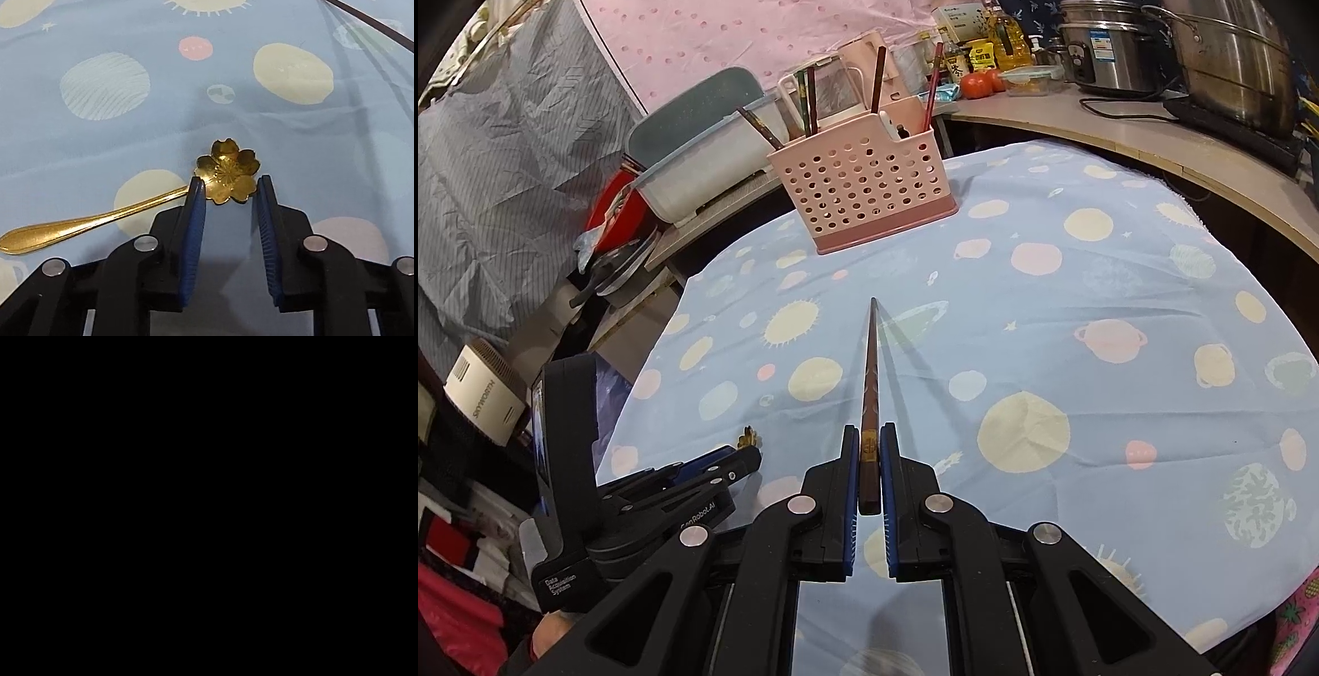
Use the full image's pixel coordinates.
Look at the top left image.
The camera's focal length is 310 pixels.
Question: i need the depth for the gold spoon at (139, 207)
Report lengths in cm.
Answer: ~13 cm

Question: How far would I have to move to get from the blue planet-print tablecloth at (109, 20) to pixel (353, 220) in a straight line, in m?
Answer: ~0.18 m

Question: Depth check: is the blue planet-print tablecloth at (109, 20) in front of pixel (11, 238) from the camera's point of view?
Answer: no

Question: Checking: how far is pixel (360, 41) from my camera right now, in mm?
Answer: ~180 mm

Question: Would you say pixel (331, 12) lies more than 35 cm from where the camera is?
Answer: no

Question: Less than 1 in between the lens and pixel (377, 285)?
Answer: no

